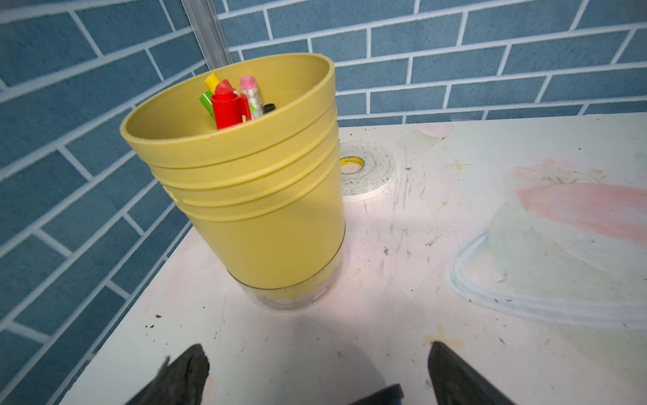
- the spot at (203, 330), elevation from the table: 0.0 cm
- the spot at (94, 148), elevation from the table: 9.8 cm
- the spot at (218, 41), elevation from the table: 13.9 cm
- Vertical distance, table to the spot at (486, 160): 0.0 cm
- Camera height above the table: 18.6 cm
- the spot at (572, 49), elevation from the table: 7.0 cm
